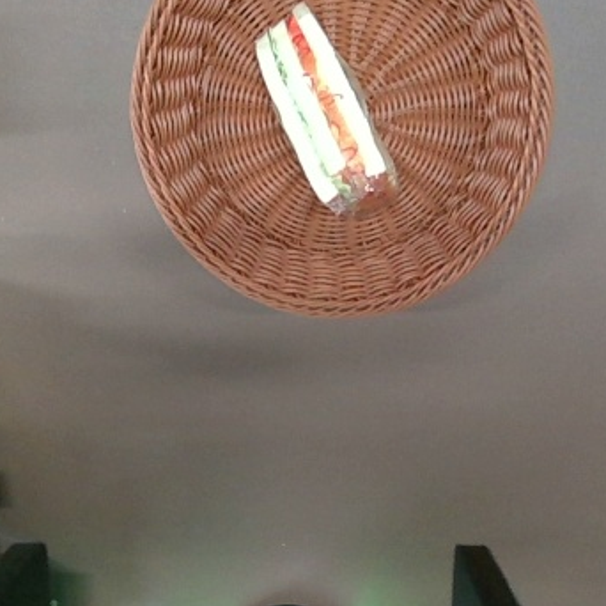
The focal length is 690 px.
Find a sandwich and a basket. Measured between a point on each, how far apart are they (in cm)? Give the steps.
Sandwich: pixel (325, 110), depth ~ 43.4 cm
Basket: pixel (463, 202), depth ~ 52.9 cm
Difference in the image plane ~ 11.6 cm
Depth difference = 52.9 - 43.4 = 9.5 cm
Total distance = sqrt(difference in the image plane**2 + depth difference**2) = sqrt(11.6**2 + 9.5**2) = 15.0 cm
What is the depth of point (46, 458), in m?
0.661
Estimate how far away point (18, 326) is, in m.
0.609
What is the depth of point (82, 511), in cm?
68.3
